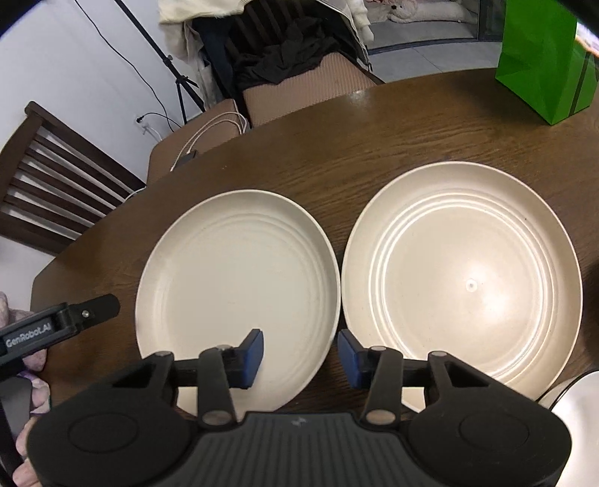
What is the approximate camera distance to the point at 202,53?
0.667 m

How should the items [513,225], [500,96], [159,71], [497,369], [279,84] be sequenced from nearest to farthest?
[497,369] → [513,225] → [500,96] → [279,84] → [159,71]

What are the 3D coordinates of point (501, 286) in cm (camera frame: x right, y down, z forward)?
(15.4, 1.2, 17.3)

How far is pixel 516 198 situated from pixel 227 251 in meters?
0.259

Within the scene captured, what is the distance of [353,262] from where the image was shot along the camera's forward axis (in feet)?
0.637

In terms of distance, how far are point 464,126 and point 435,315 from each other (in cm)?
20.5

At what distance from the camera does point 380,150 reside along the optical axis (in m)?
0.246

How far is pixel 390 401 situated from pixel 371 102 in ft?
1.024

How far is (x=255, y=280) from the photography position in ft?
0.765

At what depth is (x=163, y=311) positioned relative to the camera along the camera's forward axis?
9.64 inches

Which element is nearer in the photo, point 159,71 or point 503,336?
point 503,336

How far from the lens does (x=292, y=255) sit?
0.741 feet

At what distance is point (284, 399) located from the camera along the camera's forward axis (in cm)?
18.3

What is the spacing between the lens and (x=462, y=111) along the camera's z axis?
23.4 centimetres

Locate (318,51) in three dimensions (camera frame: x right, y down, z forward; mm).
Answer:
(54, -710, 693)

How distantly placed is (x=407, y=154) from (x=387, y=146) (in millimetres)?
23

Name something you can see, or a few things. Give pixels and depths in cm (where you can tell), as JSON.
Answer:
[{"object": "green paper bag", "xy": [543, 64]}, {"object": "dark wooden table", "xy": [374, 124], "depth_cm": 25.8}]
